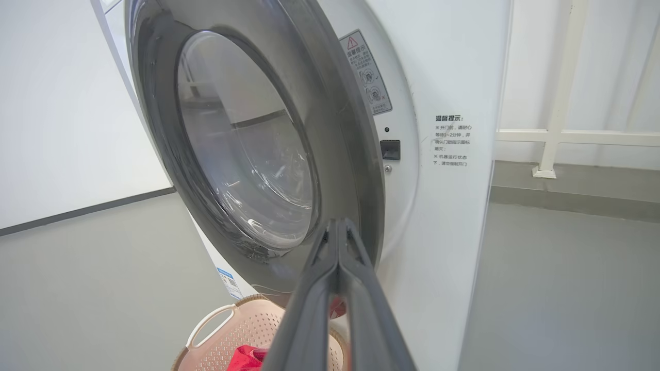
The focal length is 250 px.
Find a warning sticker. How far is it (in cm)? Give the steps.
Location: (353, 44)
Edge pixels: (349, 34), (384, 112)
Apparent size = √((384 - 349)² + (112 - 34)²) = 85 px
Real size ≈ 8.0 cm
Distance = focal length · real size / apparent size = 250 · 8.0 / 85 = 23.5 cm
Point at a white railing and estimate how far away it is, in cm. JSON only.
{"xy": [553, 135], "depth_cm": 76.2}
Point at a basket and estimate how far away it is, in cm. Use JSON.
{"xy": [248, 329], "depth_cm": 51.9}
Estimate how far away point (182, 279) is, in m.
0.792
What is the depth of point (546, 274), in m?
0.598
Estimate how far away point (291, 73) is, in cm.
16.2
